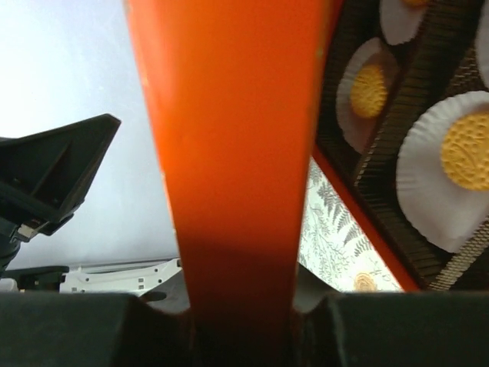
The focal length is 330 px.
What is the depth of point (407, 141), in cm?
25.0
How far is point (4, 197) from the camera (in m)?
0.227
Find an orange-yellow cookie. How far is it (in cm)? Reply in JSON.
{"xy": [481, 154], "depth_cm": 19.8}
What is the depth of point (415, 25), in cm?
23.9
